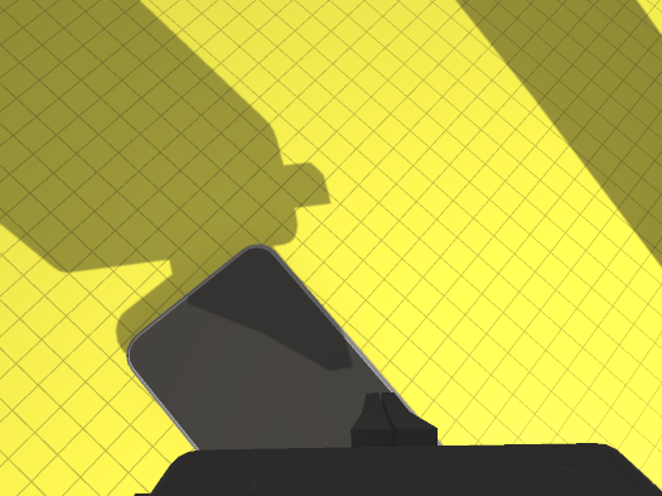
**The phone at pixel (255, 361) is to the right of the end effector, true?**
No.

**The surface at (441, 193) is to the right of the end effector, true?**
Yes.

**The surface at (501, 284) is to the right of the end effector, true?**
Yes.

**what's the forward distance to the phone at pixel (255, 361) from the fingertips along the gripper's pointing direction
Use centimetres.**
1.4cm from the fingertips.

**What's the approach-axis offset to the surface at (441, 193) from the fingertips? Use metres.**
That'd be 0.053m.

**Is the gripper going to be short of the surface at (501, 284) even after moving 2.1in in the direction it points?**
No.

